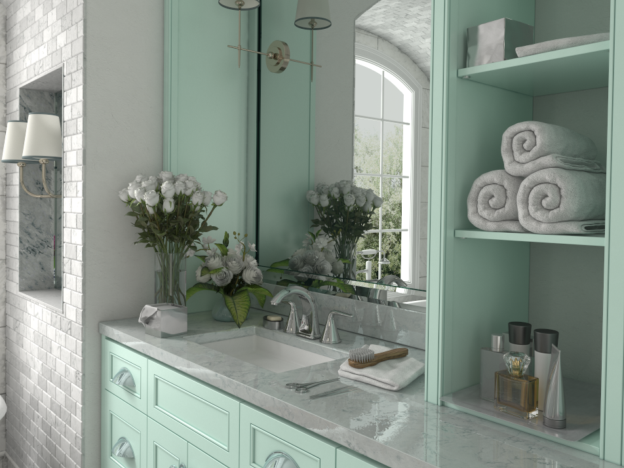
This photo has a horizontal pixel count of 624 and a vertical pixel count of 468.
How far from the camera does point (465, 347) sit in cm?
157

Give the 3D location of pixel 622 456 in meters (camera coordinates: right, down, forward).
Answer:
(0.62, 0.44, 1.17)

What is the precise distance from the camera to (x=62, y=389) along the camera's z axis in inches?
104

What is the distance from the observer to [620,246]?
1161 mm

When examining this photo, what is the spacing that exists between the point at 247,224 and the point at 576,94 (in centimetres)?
167

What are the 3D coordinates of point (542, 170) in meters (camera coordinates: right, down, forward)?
(0.53, -0.15, 1.33)

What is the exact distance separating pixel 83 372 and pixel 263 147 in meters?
1.27

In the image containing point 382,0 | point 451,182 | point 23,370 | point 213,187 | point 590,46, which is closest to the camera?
point 590,46

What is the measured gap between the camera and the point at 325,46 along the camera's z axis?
2436mm

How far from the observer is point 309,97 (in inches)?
99.4

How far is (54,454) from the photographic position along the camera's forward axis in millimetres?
2734

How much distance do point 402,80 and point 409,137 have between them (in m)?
0.22

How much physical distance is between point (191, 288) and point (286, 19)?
129 cm

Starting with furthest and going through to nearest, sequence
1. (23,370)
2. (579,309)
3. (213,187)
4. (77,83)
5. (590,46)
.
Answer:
(23,370), (213,187), (77,83), (579,309), (590,46)

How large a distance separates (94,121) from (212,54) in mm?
646

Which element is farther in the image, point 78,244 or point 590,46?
point 78,244

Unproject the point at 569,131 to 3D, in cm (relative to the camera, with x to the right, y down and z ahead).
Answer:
(64, -25, 143)

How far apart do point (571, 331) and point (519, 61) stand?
81 cm

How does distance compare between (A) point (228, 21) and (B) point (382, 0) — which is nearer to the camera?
(B) point (382, 0)

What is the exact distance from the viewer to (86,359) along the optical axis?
8.06 ft

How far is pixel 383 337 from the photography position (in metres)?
2.21

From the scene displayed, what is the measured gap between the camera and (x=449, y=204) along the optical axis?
4.88ft

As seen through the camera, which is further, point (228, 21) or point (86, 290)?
point (228, 21)
